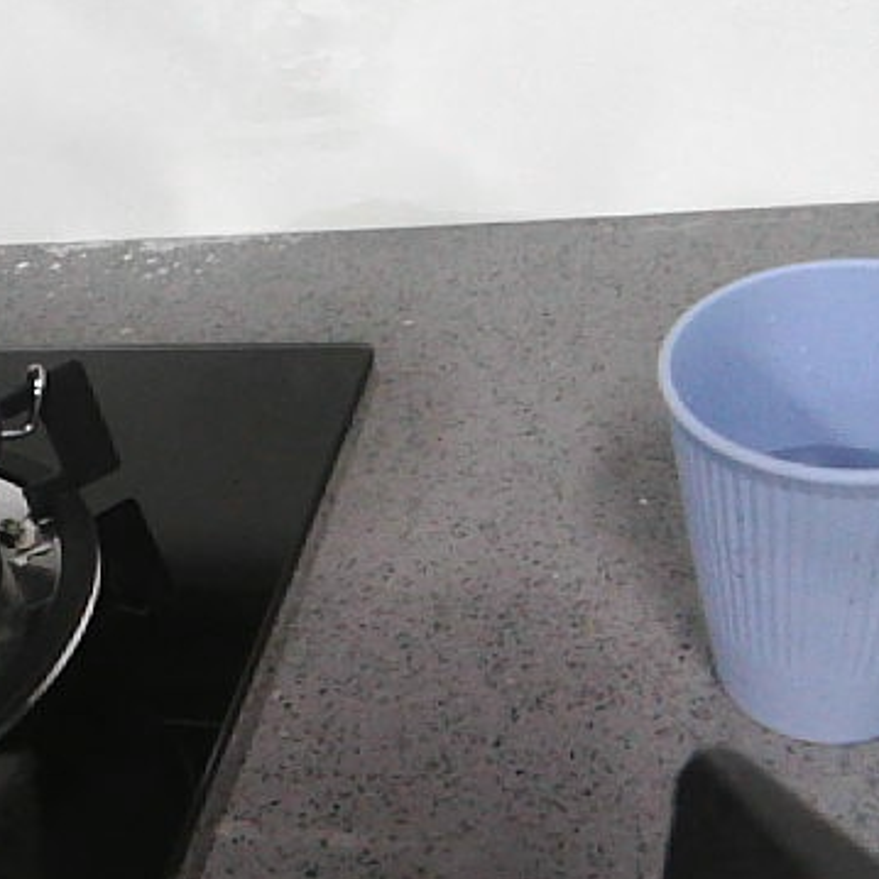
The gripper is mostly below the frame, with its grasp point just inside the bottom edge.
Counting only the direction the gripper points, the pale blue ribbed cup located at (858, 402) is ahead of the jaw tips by 21 cm.
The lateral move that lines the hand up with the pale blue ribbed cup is 13 cm right.
